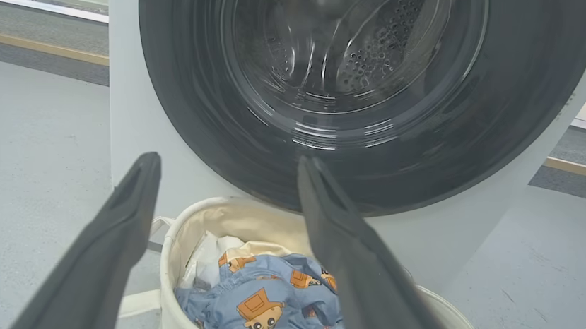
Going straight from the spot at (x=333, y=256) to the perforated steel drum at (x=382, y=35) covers 42.1 cm.
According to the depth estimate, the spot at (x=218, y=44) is 44.0 cm from the camera.
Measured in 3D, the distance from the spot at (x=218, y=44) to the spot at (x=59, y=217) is 52.2 cm.
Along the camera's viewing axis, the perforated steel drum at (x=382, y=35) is 44.9 cm out.
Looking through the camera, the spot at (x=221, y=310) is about 42.6 cm away.
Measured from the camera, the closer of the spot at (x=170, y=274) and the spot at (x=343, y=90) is the spot at (x=170, y=274).
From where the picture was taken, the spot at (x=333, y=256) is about 8.5 cm away.
